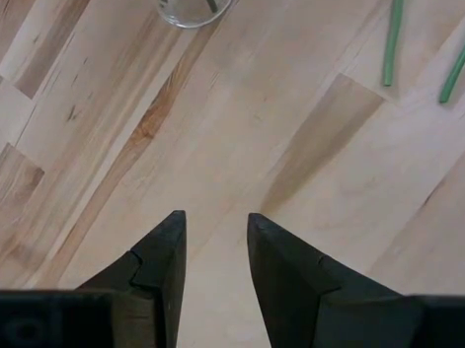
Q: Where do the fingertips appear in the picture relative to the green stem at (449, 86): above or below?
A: The fingertips appear below the green stem at (449, 86) in the picture.
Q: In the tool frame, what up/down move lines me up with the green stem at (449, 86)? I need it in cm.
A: You'd move 4.0 cm up.
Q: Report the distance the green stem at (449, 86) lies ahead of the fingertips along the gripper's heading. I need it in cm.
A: 9.1 cm more.
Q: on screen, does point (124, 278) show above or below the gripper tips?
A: Point (124, 278) appears below the gripper tips in the picture.
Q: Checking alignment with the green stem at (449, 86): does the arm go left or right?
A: Right for the green stem at (449, 86).
